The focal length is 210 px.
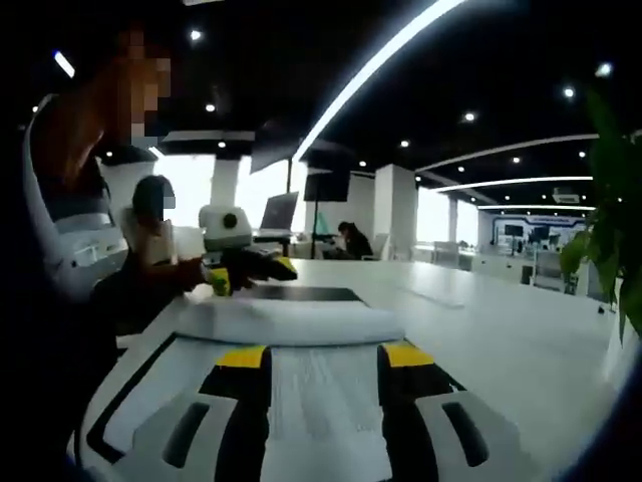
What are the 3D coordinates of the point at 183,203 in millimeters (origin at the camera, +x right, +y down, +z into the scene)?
(-3302, -1050, 4085)

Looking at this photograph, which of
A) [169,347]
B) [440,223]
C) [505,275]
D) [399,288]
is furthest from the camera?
[440,223]

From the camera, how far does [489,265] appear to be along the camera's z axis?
2.12 meters

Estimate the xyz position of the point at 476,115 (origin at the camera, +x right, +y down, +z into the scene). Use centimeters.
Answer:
(233.0, -202.7, 214.2)

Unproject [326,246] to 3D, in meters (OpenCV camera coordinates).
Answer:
(0.021, -0.022, 2.555)

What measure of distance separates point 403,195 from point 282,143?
160.92 inches

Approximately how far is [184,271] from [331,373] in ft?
1.17

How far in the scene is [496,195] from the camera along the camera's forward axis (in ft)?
15.87

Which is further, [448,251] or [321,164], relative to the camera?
[321,164]

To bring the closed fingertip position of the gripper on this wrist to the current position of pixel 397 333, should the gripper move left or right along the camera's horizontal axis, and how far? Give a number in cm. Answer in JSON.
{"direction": "right", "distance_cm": 9.3}

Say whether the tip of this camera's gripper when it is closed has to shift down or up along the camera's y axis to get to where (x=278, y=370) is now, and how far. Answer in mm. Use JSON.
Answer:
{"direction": "down", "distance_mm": 72}

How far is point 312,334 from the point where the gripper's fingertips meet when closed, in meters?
0.14

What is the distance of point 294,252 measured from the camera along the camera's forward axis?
223.0 cm

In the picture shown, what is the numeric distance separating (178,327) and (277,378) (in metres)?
0.17

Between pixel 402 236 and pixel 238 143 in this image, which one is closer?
pixel 238 143

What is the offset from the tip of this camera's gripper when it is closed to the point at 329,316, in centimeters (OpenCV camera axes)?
(-0.5, 4.1, 16.0)

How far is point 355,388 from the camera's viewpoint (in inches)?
6.73

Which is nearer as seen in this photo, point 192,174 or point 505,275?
point 505,275

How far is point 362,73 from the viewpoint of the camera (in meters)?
1.64

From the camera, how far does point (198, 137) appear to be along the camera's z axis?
3.41m

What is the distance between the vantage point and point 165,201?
0.82 m

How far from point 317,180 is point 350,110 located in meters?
1.70

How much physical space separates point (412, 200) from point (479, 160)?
1962mm

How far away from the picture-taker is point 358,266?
3.090ft

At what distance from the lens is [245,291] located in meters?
0.45

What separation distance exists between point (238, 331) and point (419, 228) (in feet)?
18.45

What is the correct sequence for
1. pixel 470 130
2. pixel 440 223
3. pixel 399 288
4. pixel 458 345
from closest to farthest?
pixel 458 345 → pixel 399 288 → pixel 470 130 → pixel 440 223
